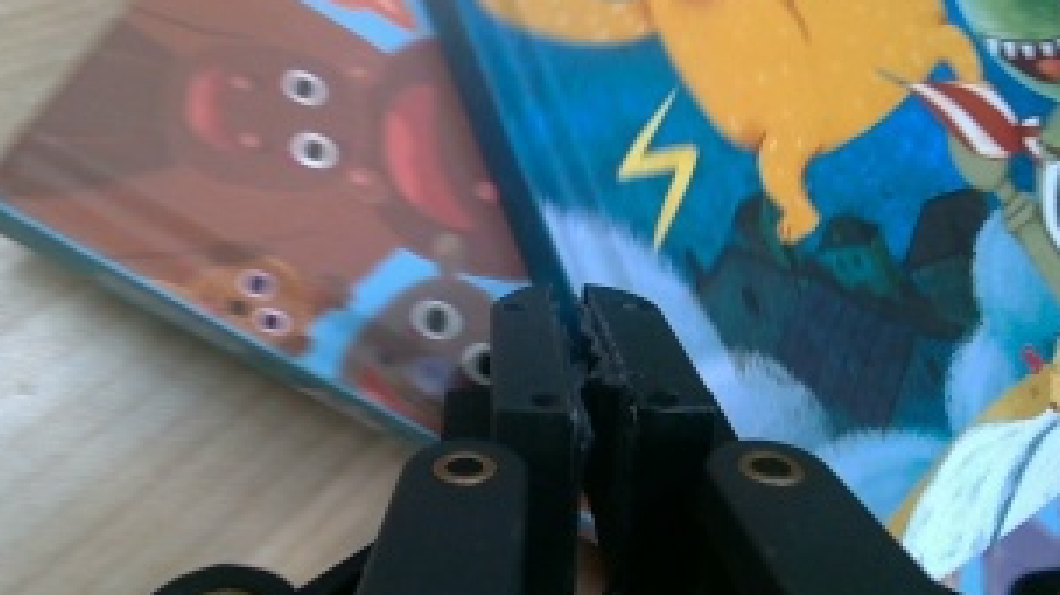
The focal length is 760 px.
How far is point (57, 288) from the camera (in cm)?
10.9
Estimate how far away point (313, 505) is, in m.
0.115
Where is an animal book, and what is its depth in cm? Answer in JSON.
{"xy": [243, 169], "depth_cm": 10.2}
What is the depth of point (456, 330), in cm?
10.8
